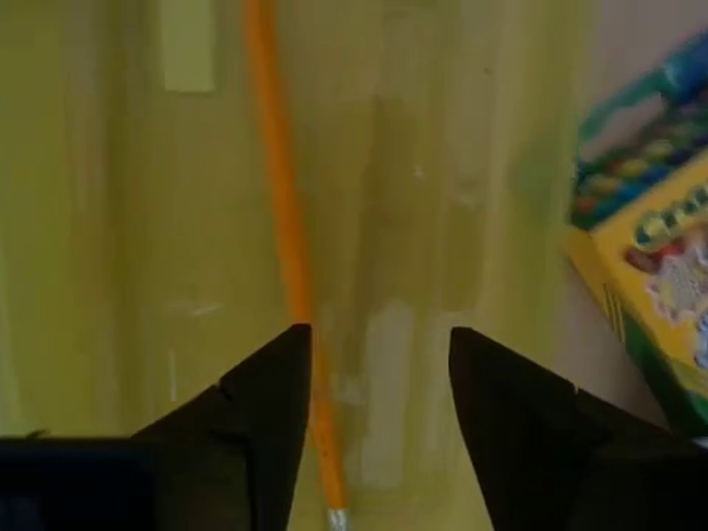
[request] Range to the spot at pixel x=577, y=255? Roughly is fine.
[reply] 14 cm.
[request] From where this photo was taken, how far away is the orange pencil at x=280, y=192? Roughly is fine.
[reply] 14 cm.
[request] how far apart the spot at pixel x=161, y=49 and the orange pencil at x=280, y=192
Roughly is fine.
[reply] 5 cm.
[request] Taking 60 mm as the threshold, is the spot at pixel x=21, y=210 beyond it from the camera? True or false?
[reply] True.
